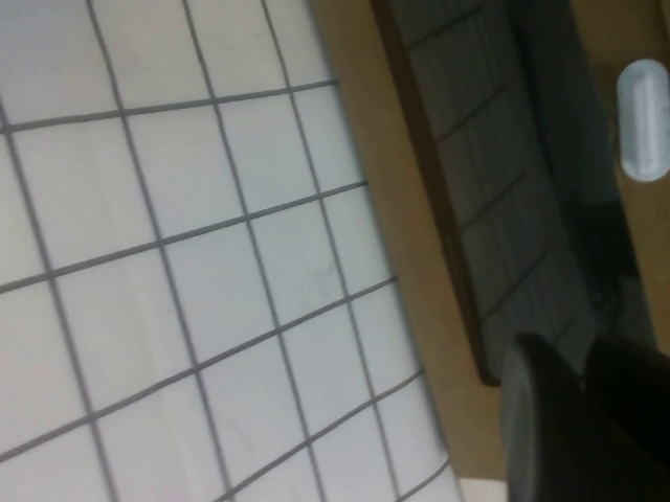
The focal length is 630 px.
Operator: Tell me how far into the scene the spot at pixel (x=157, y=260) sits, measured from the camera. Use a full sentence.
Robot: From the viewpoint of this photo, the spot at pixel (x=157, y=260) is 23.0 cm away.
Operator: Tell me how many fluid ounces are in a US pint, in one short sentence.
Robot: A US pint contains 16 US fluid ounces.
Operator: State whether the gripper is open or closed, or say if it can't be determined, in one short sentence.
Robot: It can't be determined, because only a blurry dark part is visible at the lower right edge.
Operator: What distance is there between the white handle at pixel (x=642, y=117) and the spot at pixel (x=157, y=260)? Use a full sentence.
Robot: The segment joining the white handle at pixel (x=642, y=117) and the spot at pixel (x=157, y=260) has a length of 17.3 cm.
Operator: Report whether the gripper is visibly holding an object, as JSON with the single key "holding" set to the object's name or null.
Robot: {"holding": null}
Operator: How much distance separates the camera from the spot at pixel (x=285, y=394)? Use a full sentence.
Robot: The camera is separated from the spot at pixel (x=285, y=394) by 25.7 cm.
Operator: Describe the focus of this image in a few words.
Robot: Slightly soft, with a blurry dark foreground
